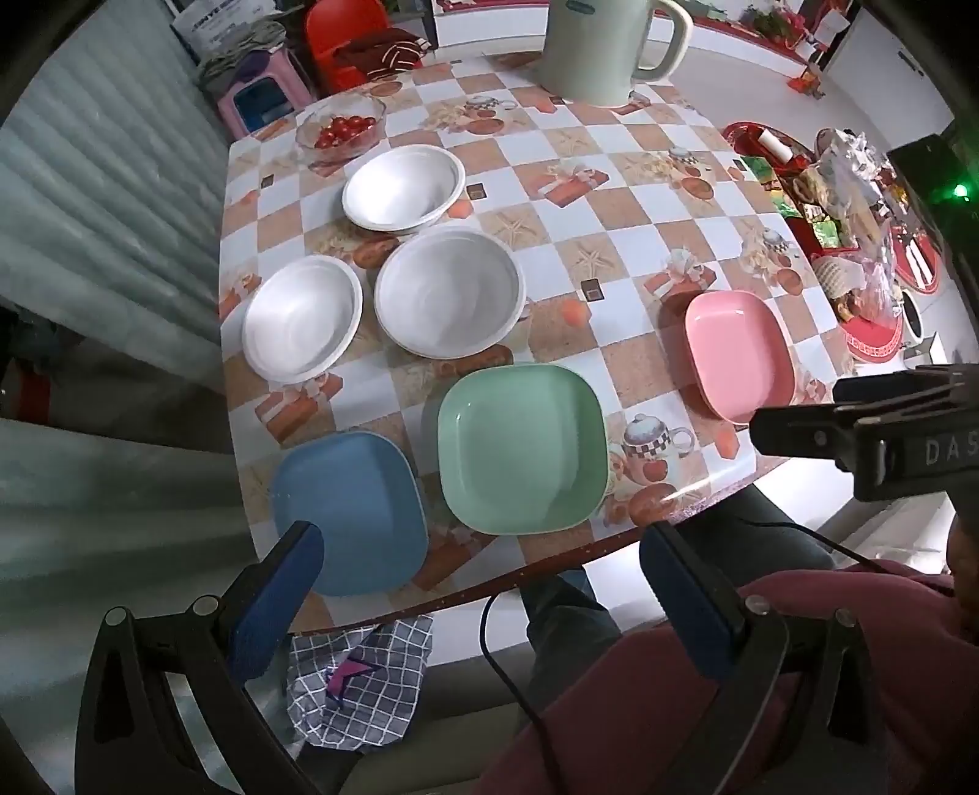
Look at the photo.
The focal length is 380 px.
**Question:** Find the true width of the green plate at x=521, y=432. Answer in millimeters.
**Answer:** 144 millimeters wide.

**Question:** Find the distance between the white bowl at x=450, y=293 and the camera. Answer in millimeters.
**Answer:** Close to 348 millimeters.

